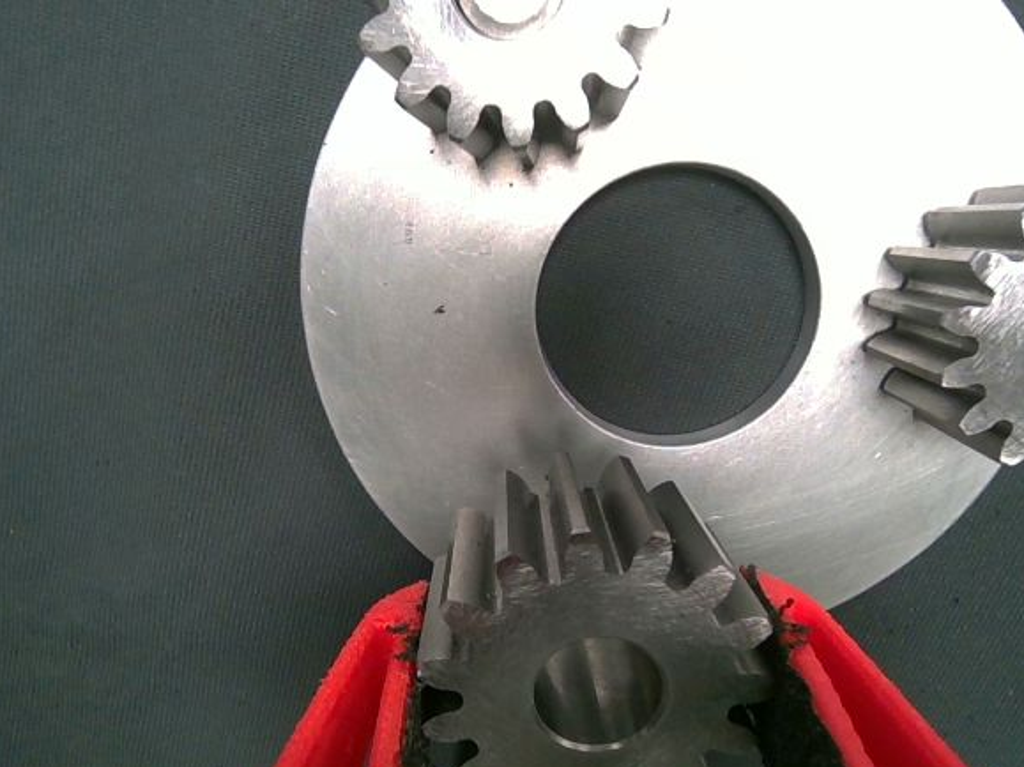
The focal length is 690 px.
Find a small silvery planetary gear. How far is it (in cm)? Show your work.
Position in the image: (596, 628)
Edge pixels: (421, 645), (757, 645)
Span in pixels = 757 - 421 = 336 px
True span ≈ 3.8 cm
Depth = focal length * true span / span in pixels = 690 * 3.8 / 336 = 7.8 cm
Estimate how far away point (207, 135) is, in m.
0.122
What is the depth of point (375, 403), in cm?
12.8
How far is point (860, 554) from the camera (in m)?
0.132
